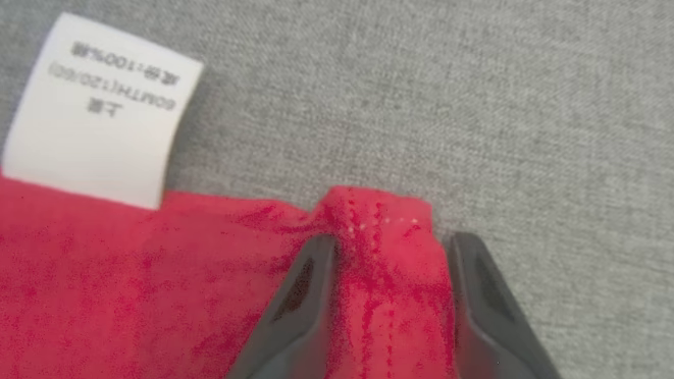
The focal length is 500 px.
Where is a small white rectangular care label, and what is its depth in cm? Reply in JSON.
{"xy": [109, 90], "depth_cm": 8.3}
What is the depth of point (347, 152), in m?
0.101
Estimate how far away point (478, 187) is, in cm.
10.4
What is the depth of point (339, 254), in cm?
9.7
